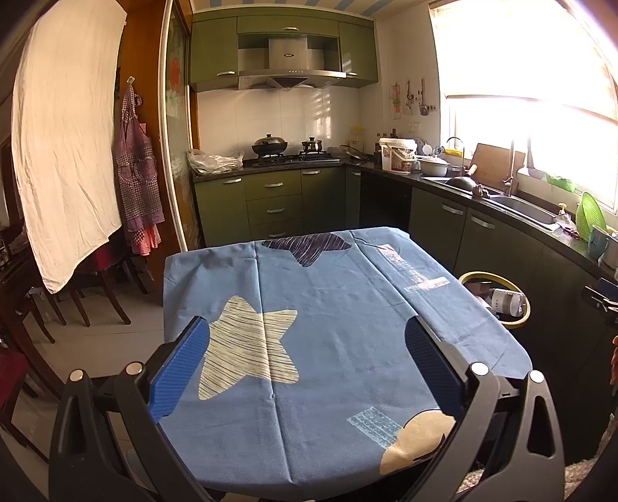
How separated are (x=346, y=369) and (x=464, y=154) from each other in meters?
1.702

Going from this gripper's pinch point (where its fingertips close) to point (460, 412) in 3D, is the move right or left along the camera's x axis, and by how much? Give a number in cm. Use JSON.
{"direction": "right", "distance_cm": 5.2}

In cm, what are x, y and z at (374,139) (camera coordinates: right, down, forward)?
(70.0, -116.9, 217.1)

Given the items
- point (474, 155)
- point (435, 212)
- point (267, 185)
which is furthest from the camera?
point (267, 185)

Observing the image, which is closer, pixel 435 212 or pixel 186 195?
pixel 435 212

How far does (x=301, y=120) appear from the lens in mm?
2206

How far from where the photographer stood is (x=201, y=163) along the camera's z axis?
5.367 ft

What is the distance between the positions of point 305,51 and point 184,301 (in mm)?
2304

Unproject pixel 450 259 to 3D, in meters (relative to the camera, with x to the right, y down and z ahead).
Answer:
(0.708, 0.032, 1.013)

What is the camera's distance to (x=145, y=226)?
1.134 metres

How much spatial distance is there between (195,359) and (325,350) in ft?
0.897

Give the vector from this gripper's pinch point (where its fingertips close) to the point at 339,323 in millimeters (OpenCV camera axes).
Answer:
(55, 82, 254)

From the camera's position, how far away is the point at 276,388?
10.85 inches

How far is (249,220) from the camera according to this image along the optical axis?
196.0cm

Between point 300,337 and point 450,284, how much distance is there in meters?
0.346

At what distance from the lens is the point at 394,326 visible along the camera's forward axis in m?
0.366

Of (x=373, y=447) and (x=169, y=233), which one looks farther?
(x=169, y=233)

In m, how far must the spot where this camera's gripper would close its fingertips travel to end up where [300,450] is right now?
0.194

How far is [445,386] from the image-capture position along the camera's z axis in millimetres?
66

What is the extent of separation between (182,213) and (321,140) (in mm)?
1654

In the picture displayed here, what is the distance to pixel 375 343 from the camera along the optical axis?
0.338 metres

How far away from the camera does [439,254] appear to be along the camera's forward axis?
1.093m

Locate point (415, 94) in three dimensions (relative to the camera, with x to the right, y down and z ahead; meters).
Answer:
(0.933, -1.365, 1.545)

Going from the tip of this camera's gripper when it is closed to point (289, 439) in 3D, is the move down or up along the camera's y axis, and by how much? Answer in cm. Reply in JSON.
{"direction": "down", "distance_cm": 17.7}

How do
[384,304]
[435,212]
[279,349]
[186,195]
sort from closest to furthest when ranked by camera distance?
[279,349] → [384,304] → [435,212] → [186,195]

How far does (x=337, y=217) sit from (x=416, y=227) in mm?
1014
